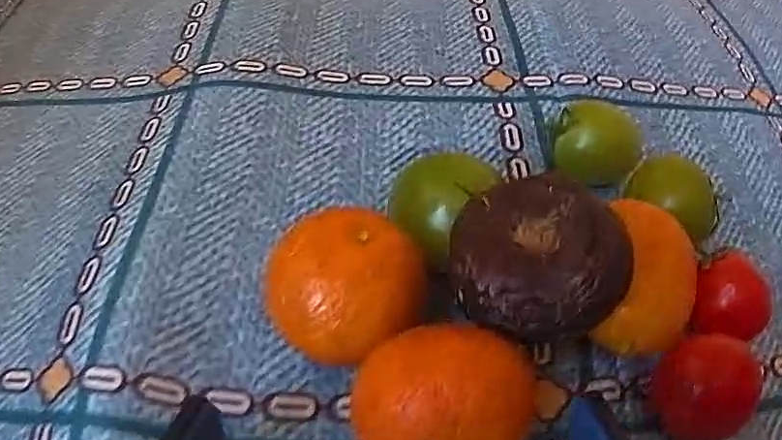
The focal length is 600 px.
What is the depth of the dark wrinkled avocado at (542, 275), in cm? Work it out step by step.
Physical span ~ 3.6 cm
Edges: (522, 180), (556, 339)
Span in the image = sqrt((556 - 522)**2 + (339 - 180)**2) = 163 px
Depth = focal length * physical span / span in the image = 600 * 3.6 / 163 = 13.3 cm
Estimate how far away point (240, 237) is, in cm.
16.8
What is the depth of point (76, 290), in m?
0.153
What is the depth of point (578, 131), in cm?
17.9
